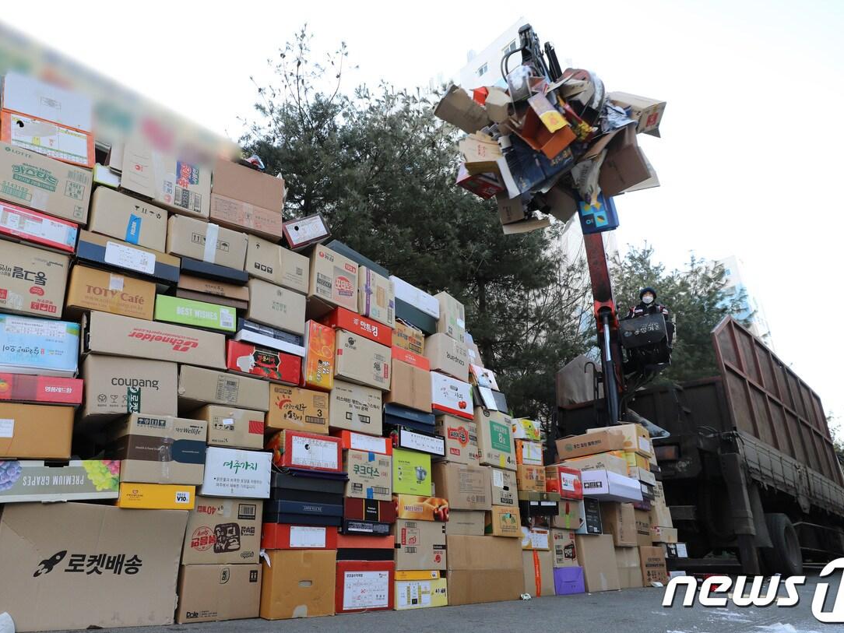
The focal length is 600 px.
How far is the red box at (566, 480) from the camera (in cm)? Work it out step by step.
Endpoints: (545, 483), (582, 483)
Actual span ≈ 31.3 cm
Span in pixels = 582 − 545 = 37 px
Depth = focal length × actual span / span in pixels = 600 × 31.3 / 37 = 507.6 cm
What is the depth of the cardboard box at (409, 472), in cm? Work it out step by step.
Endpoints: (412, 450), (412, 495)
Actual span ≈ 30.9 cm
Span in pixels = 495 − 450 = 45 px
Depth = focal length × actual span / span in pixels = 600 × 30.9 / 45 = 412.0 cm
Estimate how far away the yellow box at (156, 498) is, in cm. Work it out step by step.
Endpoints: (118, 495), (195, 498)
Actual span ≈ 38.1 cm
Span in pixels = √((195 − 118)² + (498 − 495)²) = 77 px
Depth = focal length × actual span / span in pixels = 600 × 38.1 / 77 = 296.9 cm
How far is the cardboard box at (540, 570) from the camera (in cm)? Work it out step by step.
Endpoints: (536, 550), (538, 597)
Actual span ≈ 37.4 cm
Span in pixels = √((538 − 536)² + (597 − 550)²) = 47 px
Depth = focal length × actual span / span in pixels = 600 × 37.4 / 47 = 477.4 cm
